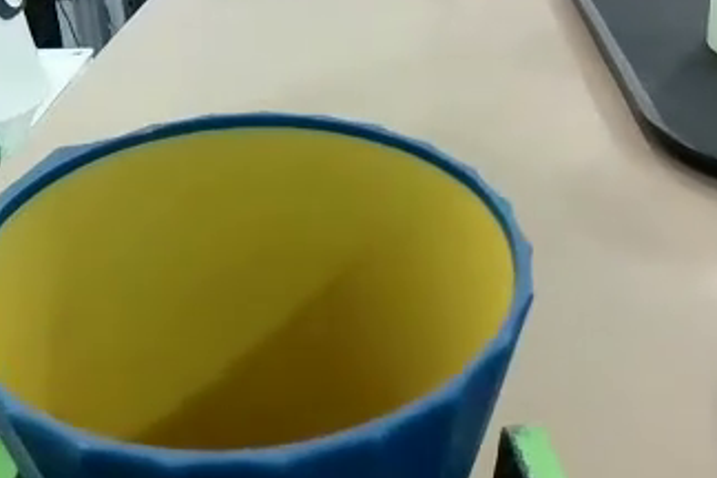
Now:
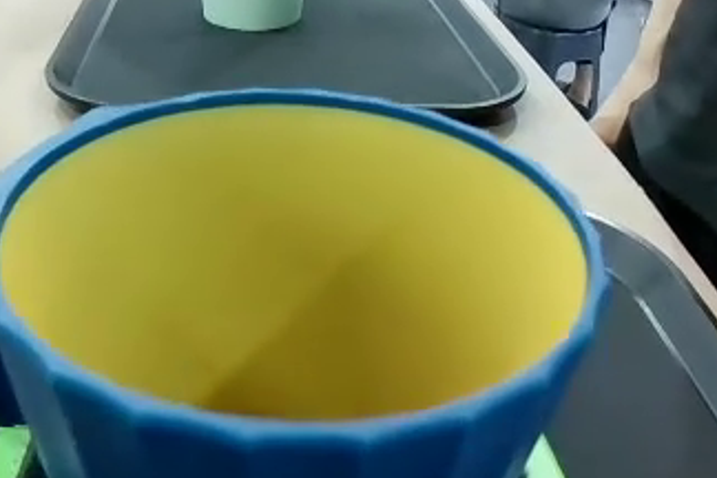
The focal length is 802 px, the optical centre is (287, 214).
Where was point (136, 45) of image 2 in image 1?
[671, 80]
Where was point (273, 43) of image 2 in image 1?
out of view
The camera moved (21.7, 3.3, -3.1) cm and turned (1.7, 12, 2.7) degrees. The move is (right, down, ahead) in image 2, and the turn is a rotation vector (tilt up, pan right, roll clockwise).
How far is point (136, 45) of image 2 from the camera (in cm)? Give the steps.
In image 1: (671, 80)
Lens distortion: too large to triangulate
Estimated depth ≈ 48.4 cm
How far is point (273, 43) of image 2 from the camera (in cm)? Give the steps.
In image 1: out of view, so can't triangulate
Estimated depth ≈ 49.6 cm
